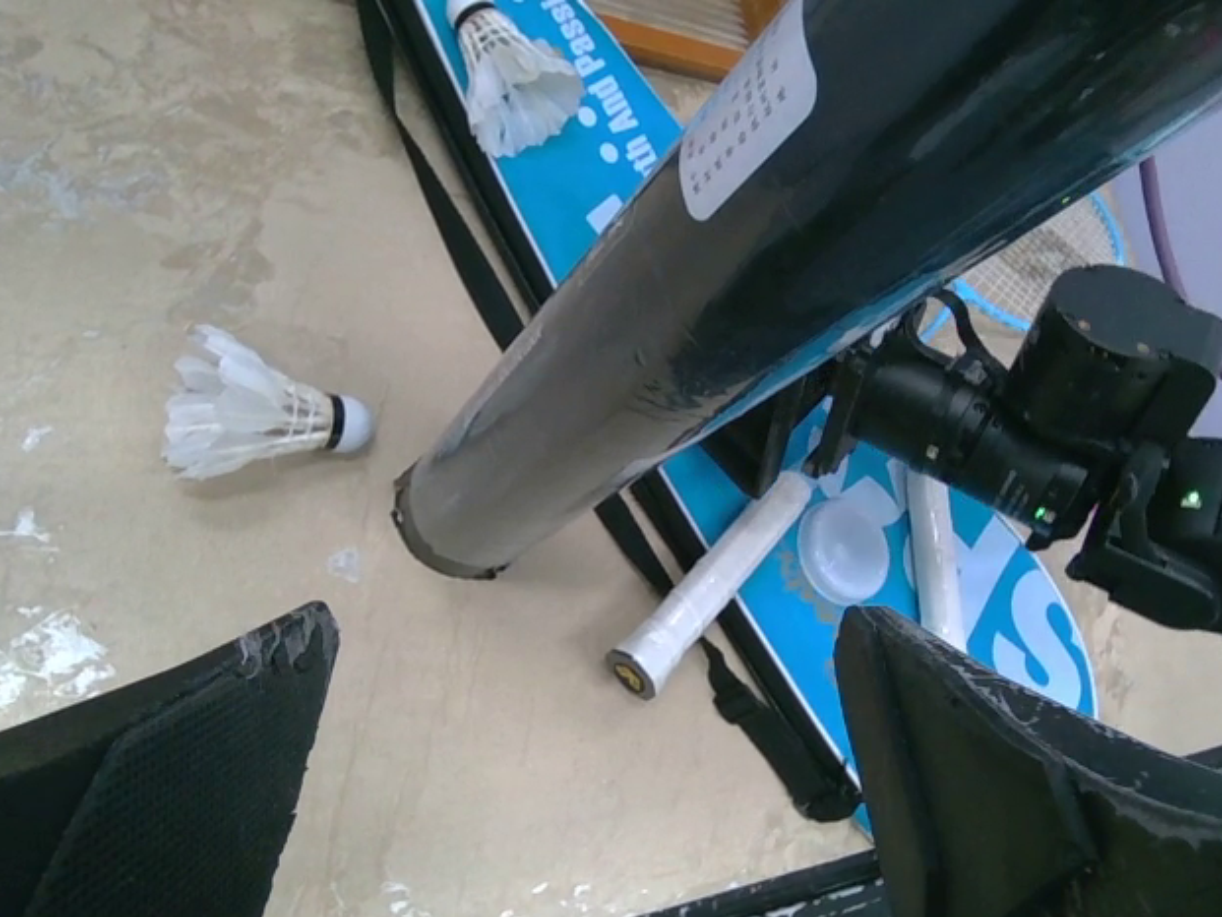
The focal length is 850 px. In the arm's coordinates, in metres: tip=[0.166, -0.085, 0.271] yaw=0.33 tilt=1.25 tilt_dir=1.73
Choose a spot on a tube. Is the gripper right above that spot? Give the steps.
Tube: at (910, 122)
Spot straight below the gripper: (344, 739)
Error right in the picture ≈ 0.028 m
Error up in the picture ≈ 0.076 m
Picture right, in the arm's axes = (cos(yaw), sin(yaw)) = (cos(0.33), sin(0.33)) = (0.946, 0.324)
Picture up, in the arm's axes = (-sin(yaw), cos(yaw)) = (-0.324, 0.946)
Move = error right × picture right + error up × picture up = 0.028 × (0.946, 0.324) + 0.076 × (-0.324, 0.946) = (0.002, 0.081) m
Target = tip + move = (0.166, -0.085) + (0.002, 0.081) = (0.168, -0.004) m
Distance to move = √(0.002² + 0.081²) = 0.081 m
Lined up (within 0.02 m)? 0.081 ≥ 0.02, so no
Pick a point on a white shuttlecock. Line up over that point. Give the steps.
White shuttlecock: at (522, 97)
Spot straight below the gripper: (344, 739)
Error right in the picture ≈ 0.037 m
Error up in the picture ≈ 0.318 m
Picture right, in the arm's axes = (cos(yaw), sin(yaw)) = (cos(0.33), sin(0.33)) = (0.946, 0.324)
Picture up, in the arm's axes = (-sin(yaw), cos(yaw)) = (-0.324, 0.946)
Move = error right × picture right + error up × picture up = 0.037 × (0.946, 0.324) + 0.318 × (-0.324, 0.946) = (-0.068, 0.313) m
Target = tip + move = (0.166, -0.085) + (-0.068, 0.313) = (0.098, 0.228) m
Distance to move = √((-0.068)² + 0.313²) = 0.320 m
Lined up already (within 0.02 m)? 0.320 ≥ 0.02, so no
